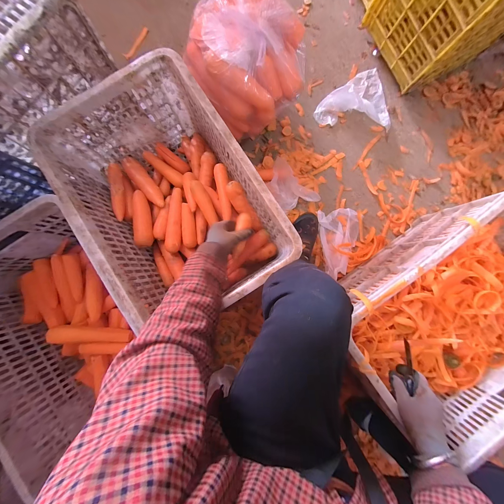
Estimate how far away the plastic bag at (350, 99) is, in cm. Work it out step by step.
Edges: (313, 115), (389, 115)
True size ≈ 24.4 cm
Size in the image = 389 - 313 = 76 px
Focal length ≈ 220 px
Distance = focal length · true size / size in the image = 220 · 24.4 / 76 = 70.6 cm
